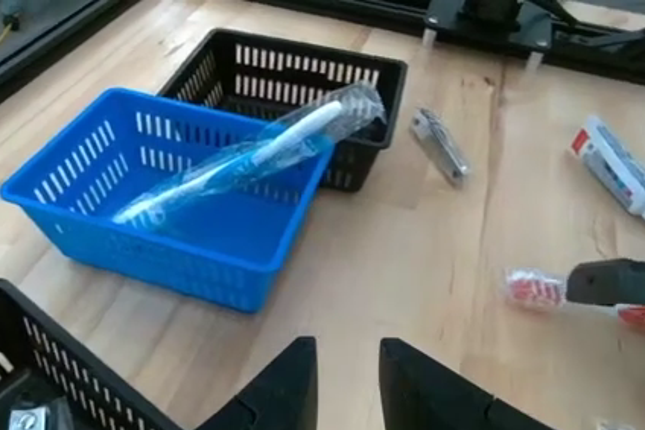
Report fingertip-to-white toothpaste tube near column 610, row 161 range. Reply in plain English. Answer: Estimated at 35.2cm.
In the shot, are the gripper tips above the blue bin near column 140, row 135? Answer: Nope.
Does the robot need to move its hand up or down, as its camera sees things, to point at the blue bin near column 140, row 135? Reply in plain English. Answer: The answer is up.
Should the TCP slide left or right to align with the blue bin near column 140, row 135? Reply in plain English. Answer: Hmm, left.
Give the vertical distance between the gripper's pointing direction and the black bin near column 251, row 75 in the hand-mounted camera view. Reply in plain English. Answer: 7.4cm up in the tool frame.
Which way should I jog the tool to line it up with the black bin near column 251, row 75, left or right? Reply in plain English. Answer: I'd say left.
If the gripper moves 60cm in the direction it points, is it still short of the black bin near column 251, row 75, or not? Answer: Nope.
